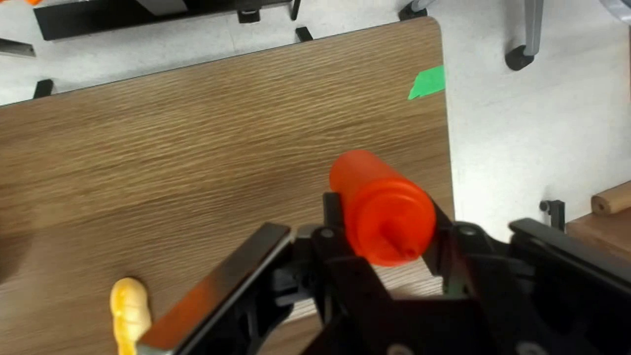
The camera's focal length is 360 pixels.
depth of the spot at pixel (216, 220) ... 351 millimetres
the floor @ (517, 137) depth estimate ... 1202 millimetres
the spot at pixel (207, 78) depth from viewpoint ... 321 millimetres
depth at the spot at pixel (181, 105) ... 320 millimetres
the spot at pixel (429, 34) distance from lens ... 355 millimetres
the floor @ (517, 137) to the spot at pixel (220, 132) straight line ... 1156 millimetres
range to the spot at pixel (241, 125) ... 336 millimetres
